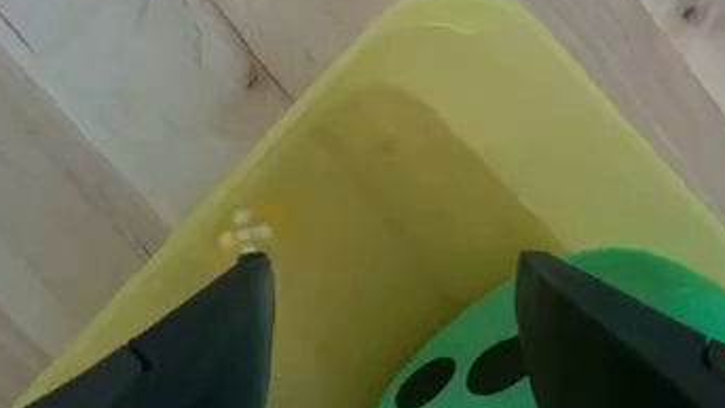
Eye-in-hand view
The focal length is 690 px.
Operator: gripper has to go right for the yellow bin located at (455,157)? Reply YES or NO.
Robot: YES
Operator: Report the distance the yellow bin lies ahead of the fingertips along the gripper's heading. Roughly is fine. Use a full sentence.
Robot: Ignoring sideways offset, the yellow bin is ahead of the fingertips along the gripper's axis by 8 centimeters.
